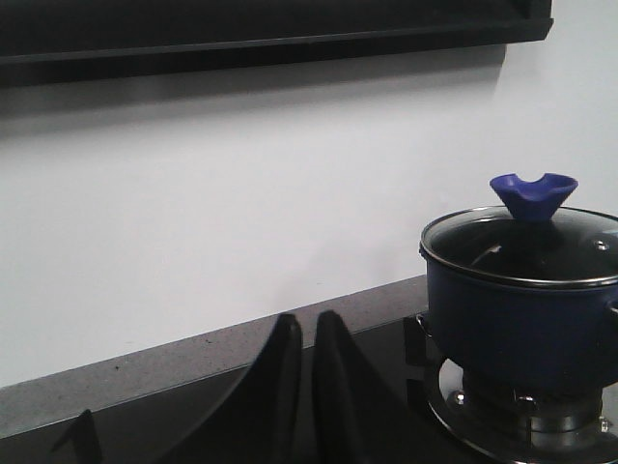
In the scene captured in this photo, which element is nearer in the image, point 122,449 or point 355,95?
point 122,449

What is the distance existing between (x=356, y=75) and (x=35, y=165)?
362 millimetres

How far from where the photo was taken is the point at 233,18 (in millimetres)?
461

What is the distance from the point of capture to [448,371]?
44.3 cm

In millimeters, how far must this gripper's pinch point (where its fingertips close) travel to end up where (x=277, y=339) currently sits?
22

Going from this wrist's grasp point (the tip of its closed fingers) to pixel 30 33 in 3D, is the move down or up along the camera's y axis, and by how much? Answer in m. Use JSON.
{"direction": "up", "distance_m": 0.181}

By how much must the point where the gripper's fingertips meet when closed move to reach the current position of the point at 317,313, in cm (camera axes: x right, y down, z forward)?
(1.0, 9.5, 48.7)

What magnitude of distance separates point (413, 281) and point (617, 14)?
0.491 metres

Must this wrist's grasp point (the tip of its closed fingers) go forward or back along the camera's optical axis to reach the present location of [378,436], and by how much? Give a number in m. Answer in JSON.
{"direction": "back", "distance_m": 0.051}

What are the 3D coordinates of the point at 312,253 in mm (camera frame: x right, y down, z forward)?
(4, 53, 611)

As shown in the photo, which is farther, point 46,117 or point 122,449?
point 46,117

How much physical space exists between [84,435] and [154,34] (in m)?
0.336

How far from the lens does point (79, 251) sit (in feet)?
1.644

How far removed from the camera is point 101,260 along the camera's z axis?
0.512 meters

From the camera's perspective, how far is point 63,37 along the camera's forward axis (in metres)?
0.404

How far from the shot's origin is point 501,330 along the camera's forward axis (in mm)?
324

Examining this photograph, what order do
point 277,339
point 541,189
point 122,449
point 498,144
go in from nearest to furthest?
point 277,339 → point 541,189 → point 122,449 → point 498,144

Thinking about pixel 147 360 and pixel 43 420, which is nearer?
pixel 43 420

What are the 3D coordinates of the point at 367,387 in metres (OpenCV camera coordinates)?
(0.010, 0.029, 0.080)

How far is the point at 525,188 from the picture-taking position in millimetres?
368

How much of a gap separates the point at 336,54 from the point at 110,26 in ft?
0.710

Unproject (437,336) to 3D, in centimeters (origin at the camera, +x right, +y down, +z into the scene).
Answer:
(10.2, 9.9, 38.1)

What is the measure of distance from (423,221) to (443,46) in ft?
0.765

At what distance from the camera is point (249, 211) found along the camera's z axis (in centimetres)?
56.4

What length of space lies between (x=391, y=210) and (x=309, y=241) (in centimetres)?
12.2

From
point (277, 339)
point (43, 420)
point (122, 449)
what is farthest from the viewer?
point (43, 420)

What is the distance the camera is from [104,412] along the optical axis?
45.5 centimetres
